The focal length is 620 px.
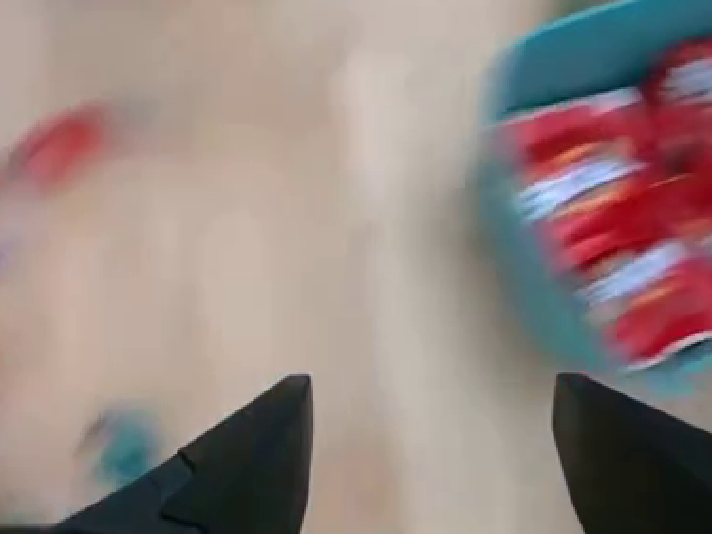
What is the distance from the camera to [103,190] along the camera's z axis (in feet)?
0.939

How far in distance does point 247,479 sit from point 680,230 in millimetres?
245

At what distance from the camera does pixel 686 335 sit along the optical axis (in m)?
0.246

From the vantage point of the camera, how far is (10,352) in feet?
0.861

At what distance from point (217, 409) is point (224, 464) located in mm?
201

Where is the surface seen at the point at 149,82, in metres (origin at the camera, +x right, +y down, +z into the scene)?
(-0.100, -0.089, 0.304)

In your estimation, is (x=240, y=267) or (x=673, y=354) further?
(x=240, y=267)

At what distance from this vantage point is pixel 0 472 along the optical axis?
0.249 meters

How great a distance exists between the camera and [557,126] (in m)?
0.270

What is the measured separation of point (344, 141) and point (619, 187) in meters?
0.129

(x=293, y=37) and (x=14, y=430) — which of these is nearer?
(x=14, y=430)

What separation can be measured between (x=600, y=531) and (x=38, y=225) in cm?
26.9

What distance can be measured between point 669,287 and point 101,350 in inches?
9.59

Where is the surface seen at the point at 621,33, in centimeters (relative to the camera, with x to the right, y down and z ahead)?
(11.0, -9.6, 25.2)

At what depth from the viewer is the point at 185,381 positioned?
265 mm

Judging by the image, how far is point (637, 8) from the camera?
24.3 centimetres

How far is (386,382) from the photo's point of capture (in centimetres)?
27.2

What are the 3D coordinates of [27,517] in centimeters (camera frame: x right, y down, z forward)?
(-13.2, 10.1, 24.5)

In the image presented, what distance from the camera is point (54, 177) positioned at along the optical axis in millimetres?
286

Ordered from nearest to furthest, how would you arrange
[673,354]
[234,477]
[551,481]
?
[234,477]
[673,354]
[551,481]

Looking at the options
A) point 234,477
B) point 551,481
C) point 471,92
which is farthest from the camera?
point 471,92

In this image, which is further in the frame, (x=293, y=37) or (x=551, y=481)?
(x=293, y=37)

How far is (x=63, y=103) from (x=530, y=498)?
28.2 cm
